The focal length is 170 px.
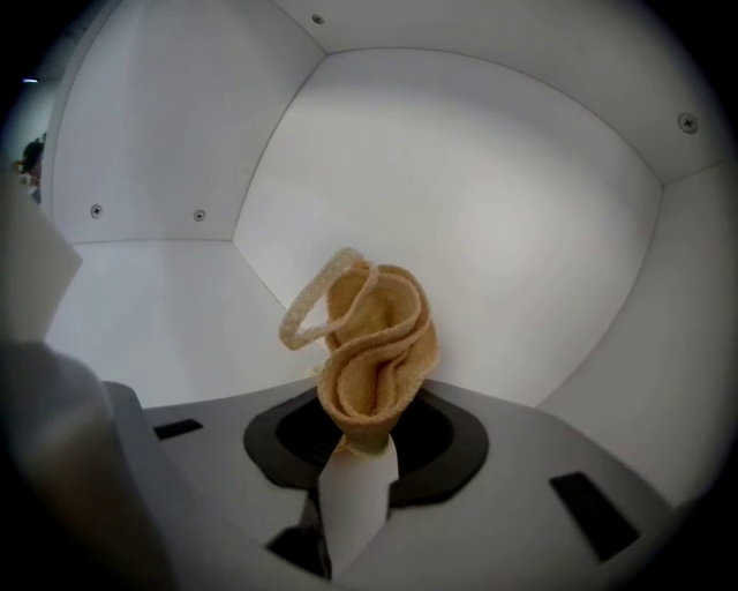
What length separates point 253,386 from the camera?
0.344ft

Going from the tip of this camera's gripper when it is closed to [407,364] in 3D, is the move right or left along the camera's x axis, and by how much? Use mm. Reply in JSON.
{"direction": "right", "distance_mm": 27}

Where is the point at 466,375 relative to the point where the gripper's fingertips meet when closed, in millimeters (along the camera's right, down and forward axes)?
(77, 8, 1)

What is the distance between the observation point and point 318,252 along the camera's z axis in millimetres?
150

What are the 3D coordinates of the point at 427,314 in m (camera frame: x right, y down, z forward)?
(0.033, 0.013, 0.094)

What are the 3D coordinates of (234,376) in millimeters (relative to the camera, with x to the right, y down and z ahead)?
(-98, 63, 102)

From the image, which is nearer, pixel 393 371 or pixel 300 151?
pixel 393 371

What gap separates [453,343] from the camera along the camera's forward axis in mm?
110

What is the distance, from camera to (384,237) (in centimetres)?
12.2

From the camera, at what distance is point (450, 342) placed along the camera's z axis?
0.365 ft

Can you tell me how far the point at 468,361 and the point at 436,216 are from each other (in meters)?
0.101

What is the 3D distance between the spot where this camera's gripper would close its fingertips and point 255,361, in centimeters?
8.5

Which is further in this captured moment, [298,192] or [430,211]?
[298,192]

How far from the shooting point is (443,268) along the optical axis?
108 mm

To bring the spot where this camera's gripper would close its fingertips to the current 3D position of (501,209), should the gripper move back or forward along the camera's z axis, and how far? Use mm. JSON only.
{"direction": "back", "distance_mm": 20}

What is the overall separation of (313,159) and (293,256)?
3.87 inches

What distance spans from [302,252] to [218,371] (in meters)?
0.123

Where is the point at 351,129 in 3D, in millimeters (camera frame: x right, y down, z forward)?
(-15, -142, 121)

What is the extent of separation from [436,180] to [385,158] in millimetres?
43

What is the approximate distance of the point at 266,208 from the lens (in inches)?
6.96

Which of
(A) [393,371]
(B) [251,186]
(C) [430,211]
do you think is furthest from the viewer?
(B) [251,186]

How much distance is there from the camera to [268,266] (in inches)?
7.30

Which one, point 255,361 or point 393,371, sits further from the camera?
point 255,361

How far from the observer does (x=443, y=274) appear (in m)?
0.108

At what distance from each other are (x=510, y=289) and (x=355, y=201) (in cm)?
12.6

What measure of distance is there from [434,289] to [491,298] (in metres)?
0.038

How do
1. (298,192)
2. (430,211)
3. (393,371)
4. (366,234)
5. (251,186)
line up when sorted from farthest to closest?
1. (251,186)
2. (298,192)
3. (366,234)
4. (430,211)
5. (393,371)
